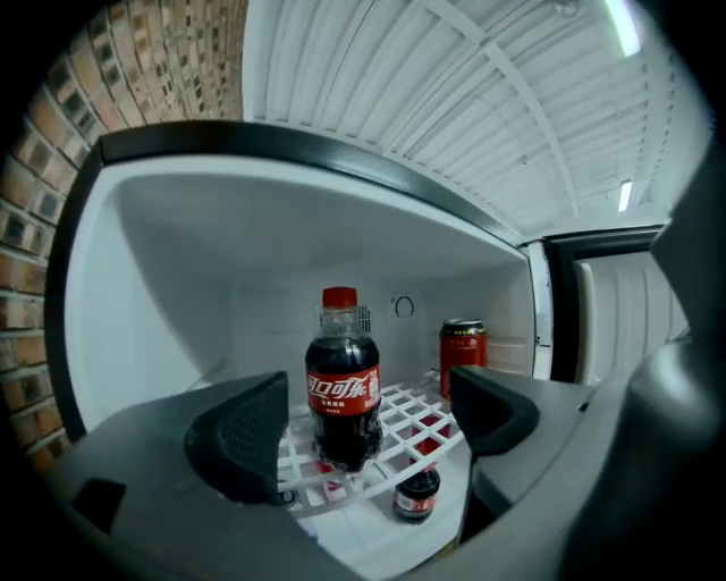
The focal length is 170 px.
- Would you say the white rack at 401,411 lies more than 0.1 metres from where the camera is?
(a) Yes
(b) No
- (a) Yes
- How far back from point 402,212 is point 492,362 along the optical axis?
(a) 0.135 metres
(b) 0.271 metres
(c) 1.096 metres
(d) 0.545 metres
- (a) 0.135 metres
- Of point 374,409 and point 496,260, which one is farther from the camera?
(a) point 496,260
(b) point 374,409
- (a) point 496,260
